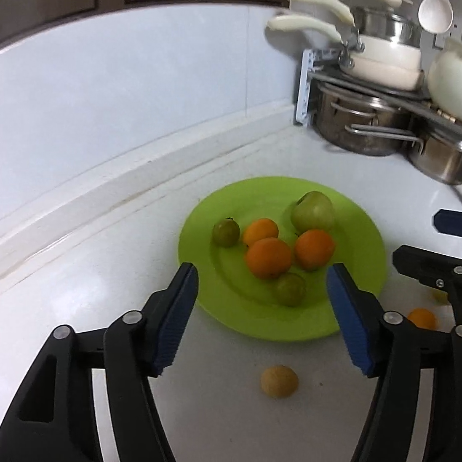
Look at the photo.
- Suppose the green apple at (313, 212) and a cup placed at the exact middle of the image trade positions. Which way does the green apple travel, left or right?
A. left B. right
- A
- Does the left side of the frame lie nearer to the green apple than the right side does?
A. yes B. no
- B
- Always grabbing the leftmost remaining item in view, which of the small green fruit at (226, 231) or the orange at (315, 247) gets picked second?
A. the orange B. the small green fruit
- A
- In a nearest-first ordering of the small green fruit at (226, 231) and the tan round fruit at (278, 382) by distance from the camera, would placing the tan round fruit at (278, 382) second be wrong or correct?
A. correct B. wrong
- B
- If this image loads line by line from the bottom up, which of the green apple or the tan round fruit at (278, 382) appears on screen first?
A. the green apple B. the tan round fruit
- B
- If a laser pointer's dot moved from the small green fruit at (226, 231) to the orange at (315, 247) on a screen displaying this picture, would it travel left or right?
A. right B. left
- A
